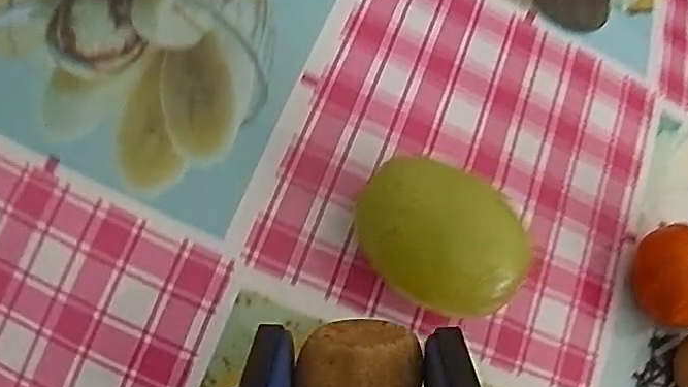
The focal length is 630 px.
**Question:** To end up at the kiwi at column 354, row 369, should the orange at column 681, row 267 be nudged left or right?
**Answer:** Left

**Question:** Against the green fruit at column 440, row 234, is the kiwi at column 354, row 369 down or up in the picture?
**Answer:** Down

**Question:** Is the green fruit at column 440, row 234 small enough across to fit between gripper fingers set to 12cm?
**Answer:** Yes

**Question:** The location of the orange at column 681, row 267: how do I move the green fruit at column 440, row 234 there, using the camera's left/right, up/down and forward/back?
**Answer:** 8.7cm to the right; 1.5cm down; 2.8cm forward

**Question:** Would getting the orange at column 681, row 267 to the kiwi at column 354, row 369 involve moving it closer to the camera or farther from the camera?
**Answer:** Closer

